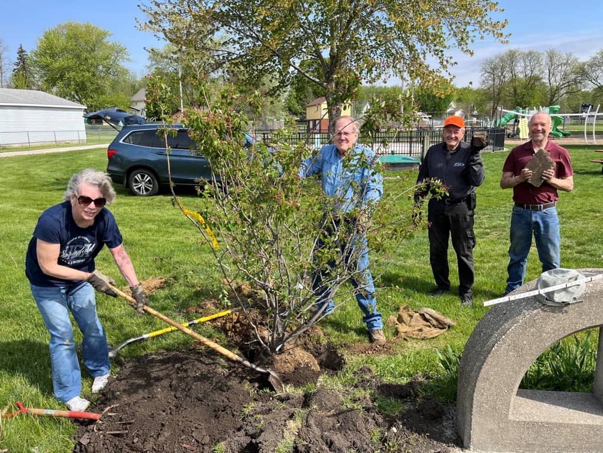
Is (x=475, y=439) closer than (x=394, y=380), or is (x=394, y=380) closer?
(x=475, y=439)

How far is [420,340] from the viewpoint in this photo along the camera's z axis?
158 inches

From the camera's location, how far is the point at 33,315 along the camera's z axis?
4598mm

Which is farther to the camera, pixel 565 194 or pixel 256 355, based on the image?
pixel 565 194

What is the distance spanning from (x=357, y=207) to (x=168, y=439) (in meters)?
1.90

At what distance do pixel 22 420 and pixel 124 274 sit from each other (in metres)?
1.08

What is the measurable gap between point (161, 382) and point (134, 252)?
3858 millimetres

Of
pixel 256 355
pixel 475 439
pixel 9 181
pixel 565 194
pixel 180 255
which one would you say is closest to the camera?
pixel 475 439

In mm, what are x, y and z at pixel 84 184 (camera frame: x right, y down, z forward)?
(-1353, -263, 2881)

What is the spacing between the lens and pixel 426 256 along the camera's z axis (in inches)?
256

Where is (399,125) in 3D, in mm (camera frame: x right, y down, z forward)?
(656, -674, 3100)

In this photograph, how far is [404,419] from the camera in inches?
107

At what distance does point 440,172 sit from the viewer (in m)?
4.54

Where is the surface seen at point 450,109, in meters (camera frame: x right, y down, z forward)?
(18.21, -14.27, 56.62)

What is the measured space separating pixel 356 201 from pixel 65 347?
7.28 feet

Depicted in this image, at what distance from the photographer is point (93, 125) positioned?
51.4 metres

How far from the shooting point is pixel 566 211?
29.0 feet

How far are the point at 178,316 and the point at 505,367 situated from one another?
122 inches

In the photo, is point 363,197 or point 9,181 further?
point 9,181

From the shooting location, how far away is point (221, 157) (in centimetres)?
279

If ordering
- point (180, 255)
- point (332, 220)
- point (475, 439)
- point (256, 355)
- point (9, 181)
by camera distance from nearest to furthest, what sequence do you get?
point (475, 439), point (332, 220), point (256, 355), point (180, 255), point (9, 181)

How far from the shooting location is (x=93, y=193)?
9.43 feet

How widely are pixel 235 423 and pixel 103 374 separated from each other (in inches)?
47.9
